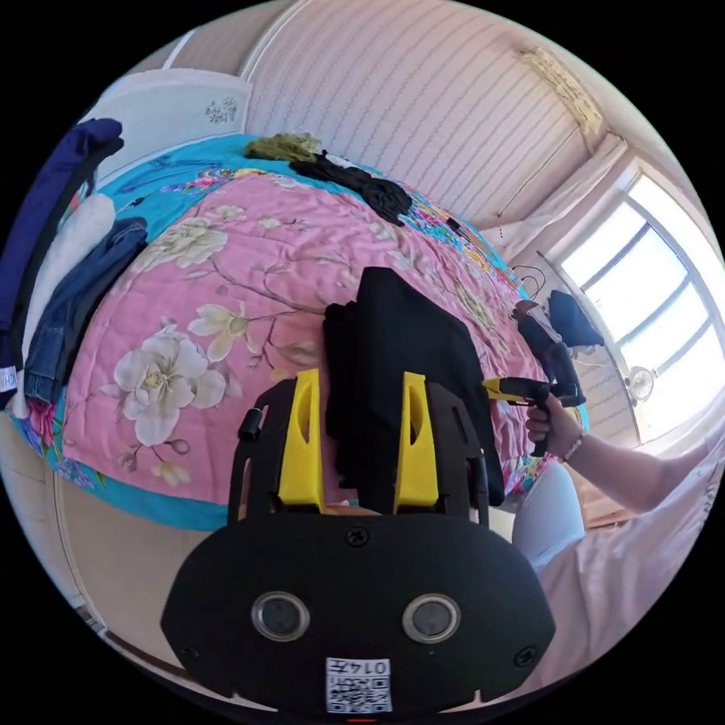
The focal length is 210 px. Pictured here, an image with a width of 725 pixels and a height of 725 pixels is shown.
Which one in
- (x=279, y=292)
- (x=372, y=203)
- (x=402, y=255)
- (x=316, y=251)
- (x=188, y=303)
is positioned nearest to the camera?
(x=188, y=303)

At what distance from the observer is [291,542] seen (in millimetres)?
43

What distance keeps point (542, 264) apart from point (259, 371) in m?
2.702

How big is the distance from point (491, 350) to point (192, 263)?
2.328 ft

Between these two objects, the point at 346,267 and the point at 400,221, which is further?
the point at 400,221

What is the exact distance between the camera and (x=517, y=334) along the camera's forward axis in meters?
0.734

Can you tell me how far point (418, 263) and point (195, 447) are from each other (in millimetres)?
692

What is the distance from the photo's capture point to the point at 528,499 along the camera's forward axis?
0.451m

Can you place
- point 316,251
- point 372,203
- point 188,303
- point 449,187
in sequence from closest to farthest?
1. point 188,303
2. point 316,251
3. point 372,203
4. point 449,187

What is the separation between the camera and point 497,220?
5.755ft

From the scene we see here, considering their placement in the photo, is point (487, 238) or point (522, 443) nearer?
point (522, 443)

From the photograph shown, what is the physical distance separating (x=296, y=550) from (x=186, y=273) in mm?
371

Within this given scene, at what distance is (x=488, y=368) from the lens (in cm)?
49.9

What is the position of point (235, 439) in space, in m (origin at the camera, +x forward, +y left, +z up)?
(0.187, 0.134, -0.070)

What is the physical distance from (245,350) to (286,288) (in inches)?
4.89

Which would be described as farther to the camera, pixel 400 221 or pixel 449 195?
pixel 449 195

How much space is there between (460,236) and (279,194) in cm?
119.9

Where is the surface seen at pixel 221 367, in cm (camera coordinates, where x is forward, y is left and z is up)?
(21.3, 16.7, 0.3)

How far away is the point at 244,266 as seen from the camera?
0.294 metres

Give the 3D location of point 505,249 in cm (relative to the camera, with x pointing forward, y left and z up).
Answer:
(183.0, -153.3, 133.0)

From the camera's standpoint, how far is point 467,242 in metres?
1.199

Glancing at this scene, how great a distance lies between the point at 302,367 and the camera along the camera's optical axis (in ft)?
0.864

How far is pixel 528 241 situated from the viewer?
163.1cm
